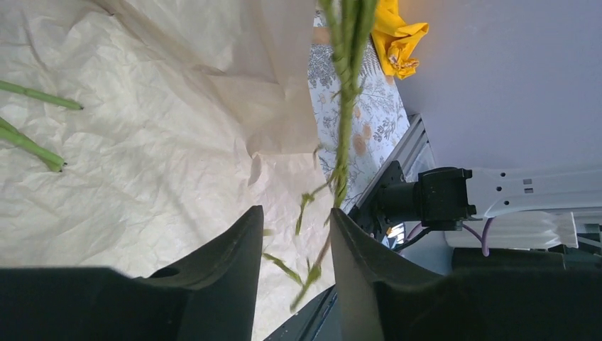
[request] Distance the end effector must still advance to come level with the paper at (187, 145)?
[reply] 11 centimeters
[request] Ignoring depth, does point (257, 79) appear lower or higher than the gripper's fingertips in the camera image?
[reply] higher
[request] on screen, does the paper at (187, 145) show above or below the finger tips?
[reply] above
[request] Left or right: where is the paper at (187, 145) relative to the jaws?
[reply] left
